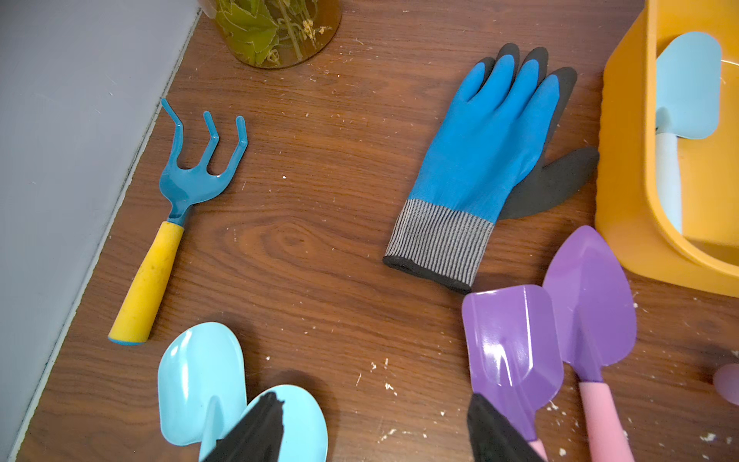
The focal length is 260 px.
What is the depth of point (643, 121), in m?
0.188
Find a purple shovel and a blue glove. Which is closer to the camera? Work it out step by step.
Purple shovel: pixel (517, 372), depth ~ 19.7 cm
Blue glove: pixel (489, 145), depth ~ 23.8 cm
Comparison: 19.7 < 23.8
Closer to the camera: purple shovel
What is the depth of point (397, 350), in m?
0.217
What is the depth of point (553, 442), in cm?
19.4
